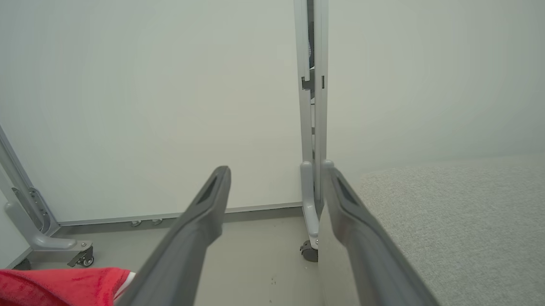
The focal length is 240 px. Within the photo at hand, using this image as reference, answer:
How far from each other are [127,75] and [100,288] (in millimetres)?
594

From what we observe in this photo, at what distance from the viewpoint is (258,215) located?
0.890 meters

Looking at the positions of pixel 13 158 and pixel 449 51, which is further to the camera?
pixel 13 158

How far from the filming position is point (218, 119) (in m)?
0.699

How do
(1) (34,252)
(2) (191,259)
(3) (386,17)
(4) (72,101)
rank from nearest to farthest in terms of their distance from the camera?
1. (2) (191,259)
2. (3) (386,17)
3. (4) (72,101)
4. (1) (34,252)

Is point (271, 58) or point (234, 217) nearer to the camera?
point (271, 58)

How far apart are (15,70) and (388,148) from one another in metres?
1.129

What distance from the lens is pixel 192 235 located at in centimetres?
7.3

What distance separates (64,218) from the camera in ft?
2.722

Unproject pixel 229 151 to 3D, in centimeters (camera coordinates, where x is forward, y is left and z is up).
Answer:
(74.0, 13.6, 0.5)

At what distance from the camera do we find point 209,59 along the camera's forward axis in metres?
0.632

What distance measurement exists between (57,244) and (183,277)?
979 mm

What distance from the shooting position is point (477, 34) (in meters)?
0.608

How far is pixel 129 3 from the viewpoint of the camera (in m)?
0.570

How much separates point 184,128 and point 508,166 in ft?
2.458

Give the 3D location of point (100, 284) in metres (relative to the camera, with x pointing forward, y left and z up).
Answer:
(0.228, 0.175, -0.135)

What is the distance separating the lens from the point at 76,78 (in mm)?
637

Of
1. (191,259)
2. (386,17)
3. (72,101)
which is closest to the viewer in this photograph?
(191,259)

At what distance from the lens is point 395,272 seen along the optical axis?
61mm

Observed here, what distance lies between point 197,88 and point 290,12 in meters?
0.321

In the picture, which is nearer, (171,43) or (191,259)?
(191,259)

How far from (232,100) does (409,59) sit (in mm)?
499

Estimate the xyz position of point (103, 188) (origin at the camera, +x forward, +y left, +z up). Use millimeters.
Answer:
(782, 582, -123)
